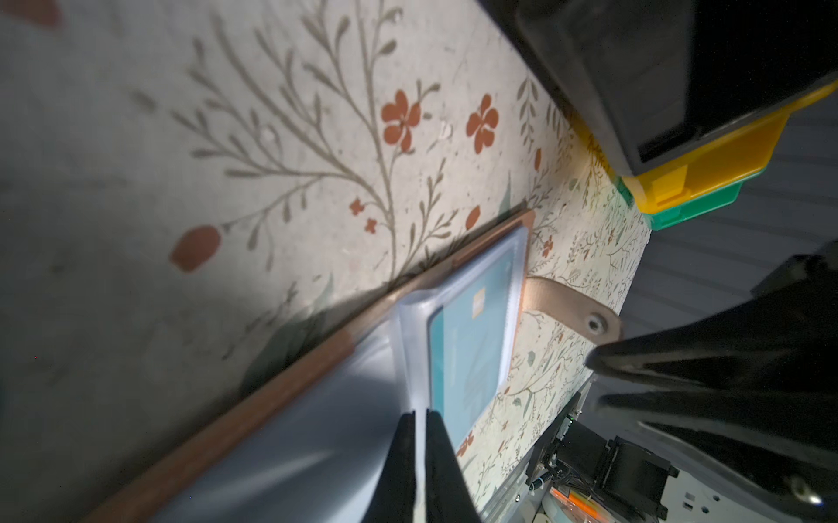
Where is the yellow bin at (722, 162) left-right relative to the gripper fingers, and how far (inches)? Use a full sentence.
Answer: The off-center distance of the yellow bin from the gripper centerline is 8.2 inches right.
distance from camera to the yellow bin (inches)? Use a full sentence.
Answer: From the lens, the yellow bin is about 7.8 inches away.
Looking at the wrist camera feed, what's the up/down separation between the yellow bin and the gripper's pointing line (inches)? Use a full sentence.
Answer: From the hand camera's perspective, the yellow bin is offset from the gripper centerline by 2.2 inches up.
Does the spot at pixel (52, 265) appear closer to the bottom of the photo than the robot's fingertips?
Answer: No.
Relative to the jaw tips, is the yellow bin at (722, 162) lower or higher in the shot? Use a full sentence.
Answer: In the shot, the yellow bin at (722, 162) appears higher than the jaw tips.
